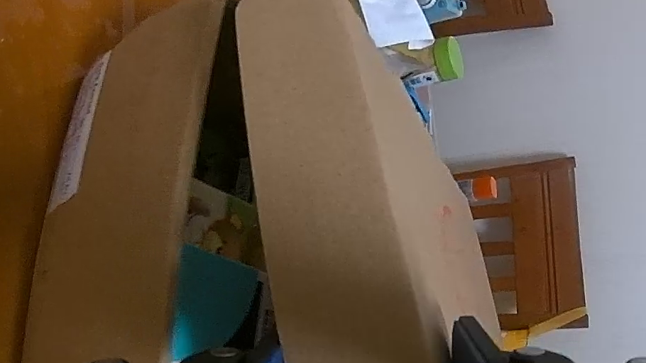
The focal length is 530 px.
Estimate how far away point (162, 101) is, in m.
0.174
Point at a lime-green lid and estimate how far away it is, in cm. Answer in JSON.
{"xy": [447, 57], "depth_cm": 54.8}
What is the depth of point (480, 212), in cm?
117.0
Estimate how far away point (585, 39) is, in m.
1.115
